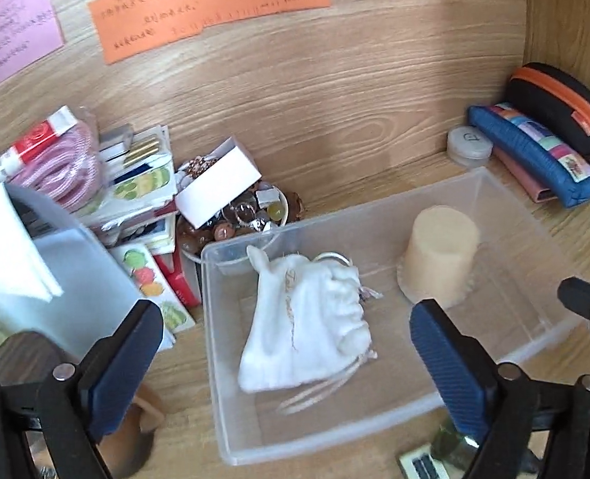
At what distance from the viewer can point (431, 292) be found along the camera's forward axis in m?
0.239

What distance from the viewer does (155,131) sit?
26.0 cm

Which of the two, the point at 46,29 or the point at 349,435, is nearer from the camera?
the point at 349,435

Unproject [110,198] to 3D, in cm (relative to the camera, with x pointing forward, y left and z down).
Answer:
(20.3, 13.0, -2.7)

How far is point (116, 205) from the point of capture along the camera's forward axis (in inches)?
7.83

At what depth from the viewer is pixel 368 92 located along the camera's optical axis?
0.323 meters

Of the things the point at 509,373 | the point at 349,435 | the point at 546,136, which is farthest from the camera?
the point at 546,136

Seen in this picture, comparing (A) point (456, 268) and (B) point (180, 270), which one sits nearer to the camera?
(A) point (456, 268)

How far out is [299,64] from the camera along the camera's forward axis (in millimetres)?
279

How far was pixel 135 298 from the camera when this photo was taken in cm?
23.1

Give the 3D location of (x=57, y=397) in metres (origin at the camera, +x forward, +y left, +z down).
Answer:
(0.056, 0.056, 0.039)

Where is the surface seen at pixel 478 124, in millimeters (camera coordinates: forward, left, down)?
(366, -245, -147)

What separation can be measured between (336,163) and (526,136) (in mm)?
240

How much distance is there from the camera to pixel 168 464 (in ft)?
0.644

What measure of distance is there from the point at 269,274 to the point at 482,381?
176 millimetres

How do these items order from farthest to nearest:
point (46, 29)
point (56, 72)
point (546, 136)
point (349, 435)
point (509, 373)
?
point (546, 136) → point (56, 72) → point (46, 29) → point (349, 435) → point (509, 373)

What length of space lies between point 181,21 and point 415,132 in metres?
0.301

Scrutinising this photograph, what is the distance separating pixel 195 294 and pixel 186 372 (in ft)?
0.231

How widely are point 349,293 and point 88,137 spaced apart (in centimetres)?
22.7

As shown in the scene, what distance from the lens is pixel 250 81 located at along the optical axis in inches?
10.84

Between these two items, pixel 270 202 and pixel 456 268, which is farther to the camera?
pixel 270 202

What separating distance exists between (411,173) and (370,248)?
0.511 feet

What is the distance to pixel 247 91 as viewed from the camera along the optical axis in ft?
0.921
